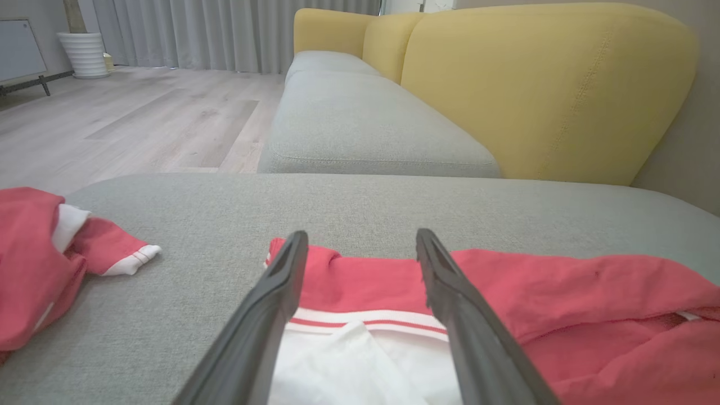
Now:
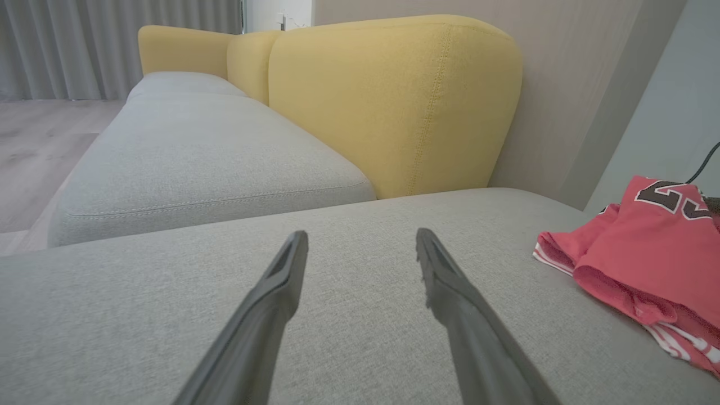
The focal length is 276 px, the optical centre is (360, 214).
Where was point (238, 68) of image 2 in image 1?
[375, 48]
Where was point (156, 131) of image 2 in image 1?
[324, 102]
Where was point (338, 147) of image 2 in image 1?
[468, 129]
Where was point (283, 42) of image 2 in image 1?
[425, 25]
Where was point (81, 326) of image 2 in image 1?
[327, 213]
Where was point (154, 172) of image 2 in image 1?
[330, 134]
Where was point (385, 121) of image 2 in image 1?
[525, 107]
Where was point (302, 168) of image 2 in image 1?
[439, 143]
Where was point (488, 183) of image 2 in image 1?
[632, 181]
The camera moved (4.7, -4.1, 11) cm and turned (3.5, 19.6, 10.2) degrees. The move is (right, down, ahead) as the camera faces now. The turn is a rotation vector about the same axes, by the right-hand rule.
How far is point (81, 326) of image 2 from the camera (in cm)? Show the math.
In image 1: (327, 213)
Lens distortion: too large to triangulate
Estimated depth: about 17.2 cm
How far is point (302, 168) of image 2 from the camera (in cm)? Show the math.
In image 1: (439, 143)
Lens distortion: small
Without the rotation = (439, 143) rotated by (-3.5, -19.6, -10.2) degrees = (331, 159)
Disparity in x = 331 - 302 = 29 px
Pixels from centre = 331 - 360 = -29 px
Depth = (focal length * move right - pixels from centre * move ahead) / disparity = (276 * 4.7 - (-29) * 11) / 29 = (1297.2 - (-319)) / 29 = 1616.2 / 29 = 55.7 cm
